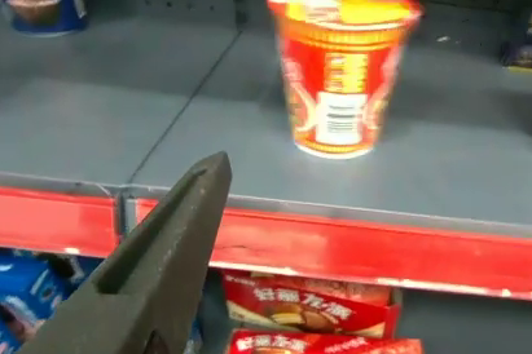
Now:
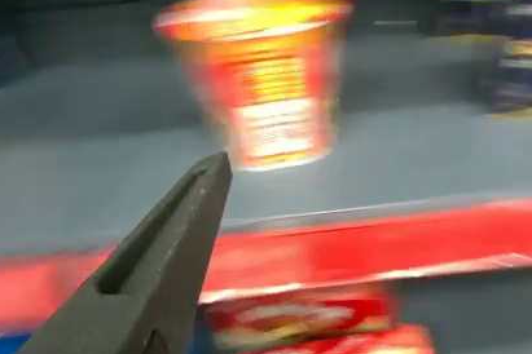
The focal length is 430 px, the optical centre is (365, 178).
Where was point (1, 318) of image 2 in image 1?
[45, 242]
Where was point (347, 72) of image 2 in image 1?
[405, 80]
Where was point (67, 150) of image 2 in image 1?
[131, 100]
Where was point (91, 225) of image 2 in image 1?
[142, 173]
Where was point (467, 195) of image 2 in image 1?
[504, 221]
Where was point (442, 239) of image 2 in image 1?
[470, 259]
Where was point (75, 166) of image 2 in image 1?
[136, 116]
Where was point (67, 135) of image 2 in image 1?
[133, 86]
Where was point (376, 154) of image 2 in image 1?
[420, 163]
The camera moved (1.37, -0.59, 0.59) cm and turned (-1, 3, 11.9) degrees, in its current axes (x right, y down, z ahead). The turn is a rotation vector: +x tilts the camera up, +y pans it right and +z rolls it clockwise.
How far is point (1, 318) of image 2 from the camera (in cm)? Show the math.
Same point in image 1: (45, 242)
Lens distortion: small
Without the rotation = (45, 242) rotated by (1, -3, -11.9) degrees = (30, 306)
Parallax in x = 30 - 1 = 29 px
Pixels from centre = 30 - 365 = -335 px
Depth = (focal length × move right - pixels from centre × move ahead) / parallax = (430 × 1.37 - (-335) × 0.59) / 29 = (589.1 - (-197.65)) / 29 = 786.75 / 29 = 27.1 cm
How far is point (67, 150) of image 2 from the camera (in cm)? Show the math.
Same point in image 1: (131, 100)
Lens distortion: small
Without the rotation = (131, 100) rotated by (1, -3, -11.9) degrees = (88, 144)
Parallax in x = 88 - 67 = 21 px
Pixels from centre = 88 - 365 = -277 px
Depth = (focal length × move right - pixels from centre × move ahead) / parallax = (430 × 1.37 - (-277) × 0.59) / 21 = (589.1 - (-163.43)) / 21 = 752.53 / 21 = 35.8 cm
